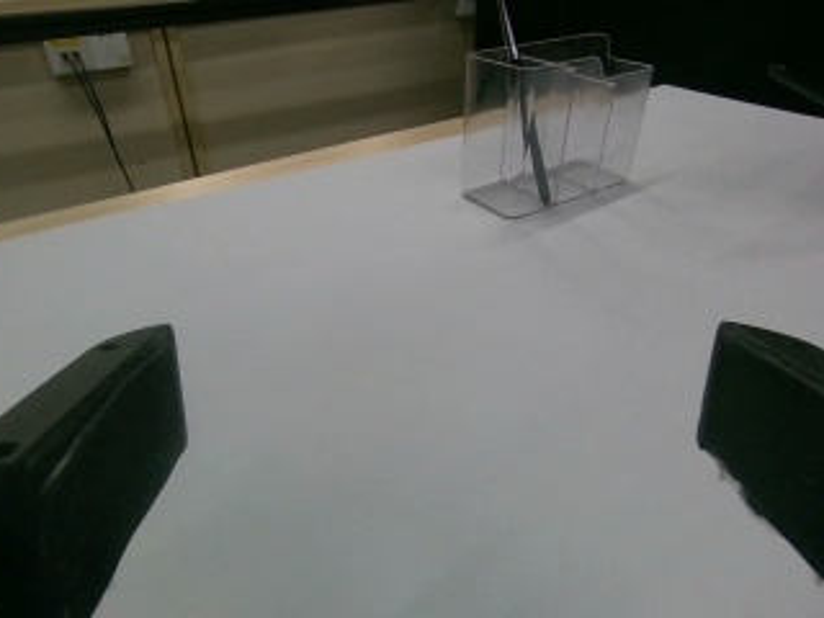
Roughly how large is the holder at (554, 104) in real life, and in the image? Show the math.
Physical size ≈ 12.1 cm
Edges: (557, 39), (557, 204)
Size in pixels = 204 − 39 = 165 px
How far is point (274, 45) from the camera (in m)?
1.444
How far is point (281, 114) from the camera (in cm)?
154.3
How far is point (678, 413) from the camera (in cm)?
23.4
